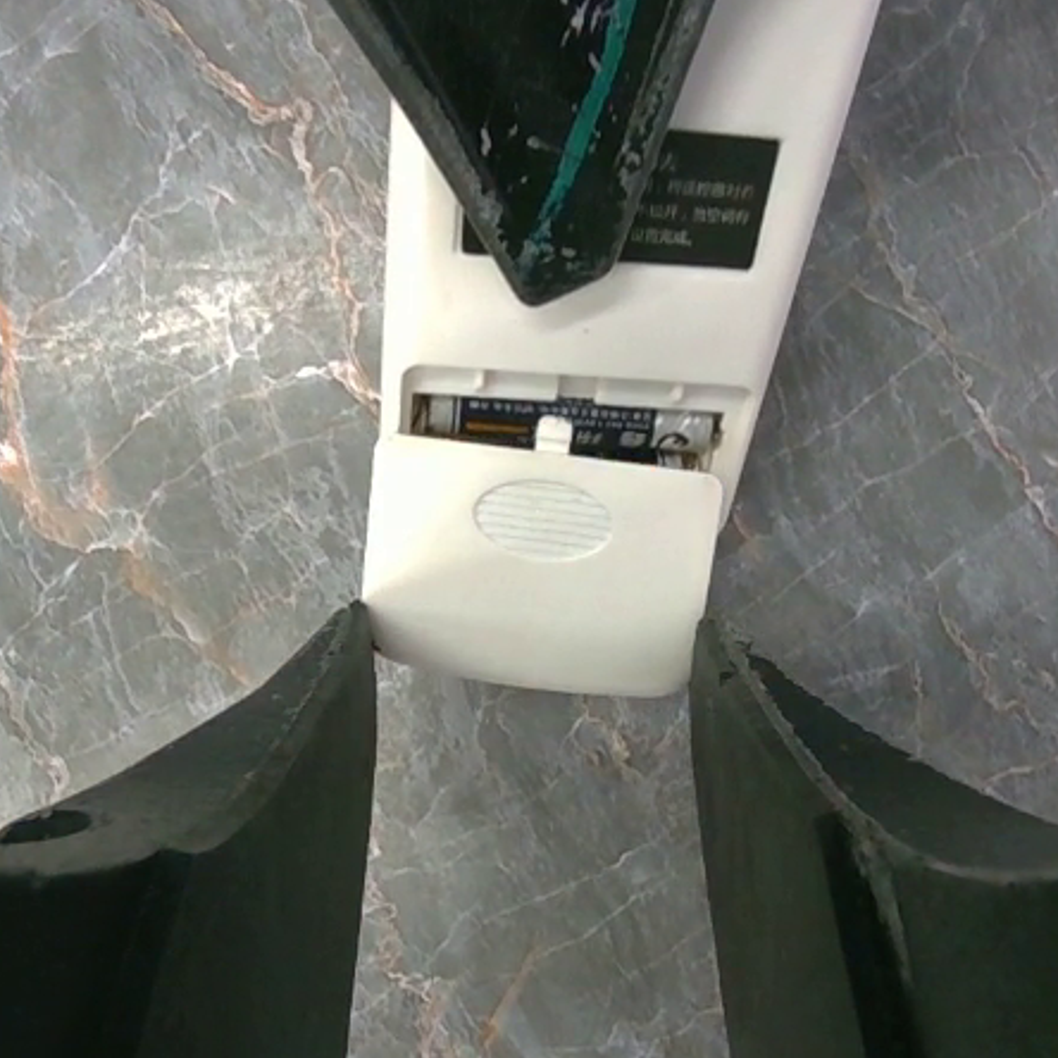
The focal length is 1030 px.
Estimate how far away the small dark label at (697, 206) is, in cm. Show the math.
Physical size ≈ 1.6 cm
Edges: (686, 266), (713, 133)
Size in the image = √((713 − 686)² + (266 − 133)²) = 136 px
Distance from the camera = focal length × physical size / size in the image = 1030 × 1.6 / 136 = 12.1 cm
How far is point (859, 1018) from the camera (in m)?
0.067
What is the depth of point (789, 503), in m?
0.187
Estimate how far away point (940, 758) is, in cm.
18.7
